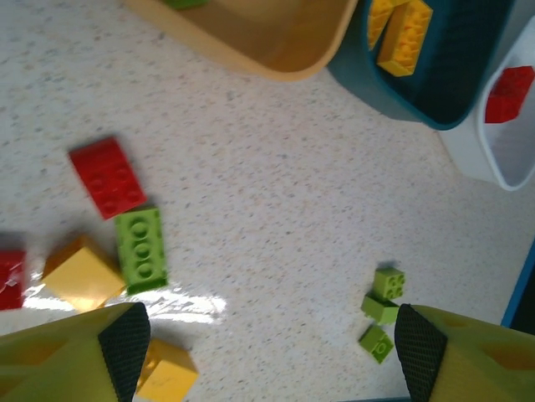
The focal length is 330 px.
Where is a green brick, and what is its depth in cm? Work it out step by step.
Location: (140, 249)
Edge pixels: (118, 252), (163, 246)
Size in pixels = sqrt((163 - 118)**2 + (252 - 246)**2) = 45 px
True size ~ 3.2 cm
Distance from the camera = focal length * true size / size in pixels = 330 * 3.2 / 45 = 23.5 cm
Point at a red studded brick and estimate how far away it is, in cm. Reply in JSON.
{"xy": [108, 176], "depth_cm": 21.2}
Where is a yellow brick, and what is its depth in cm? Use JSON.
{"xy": [84, 277], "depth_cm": 20.6}
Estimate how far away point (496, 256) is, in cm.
54.1
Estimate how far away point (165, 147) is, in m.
0.244
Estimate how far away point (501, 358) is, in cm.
6.8
